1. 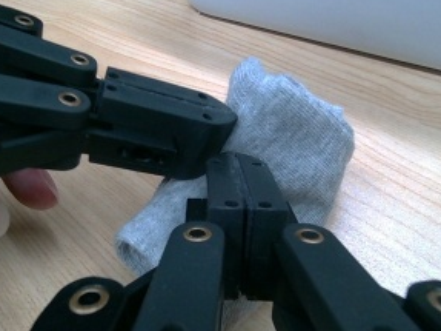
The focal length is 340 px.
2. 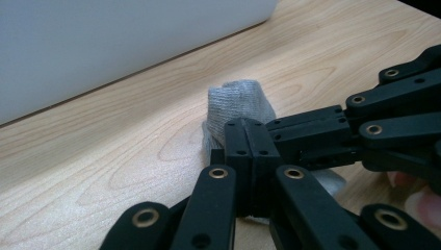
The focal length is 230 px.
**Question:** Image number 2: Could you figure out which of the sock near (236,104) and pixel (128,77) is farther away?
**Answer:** Pixel (128,77).

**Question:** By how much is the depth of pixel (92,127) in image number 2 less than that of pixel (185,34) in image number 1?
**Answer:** 72mm.

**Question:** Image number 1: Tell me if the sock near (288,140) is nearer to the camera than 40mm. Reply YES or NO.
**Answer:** NO.

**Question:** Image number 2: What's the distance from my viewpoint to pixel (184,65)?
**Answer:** 185mm.

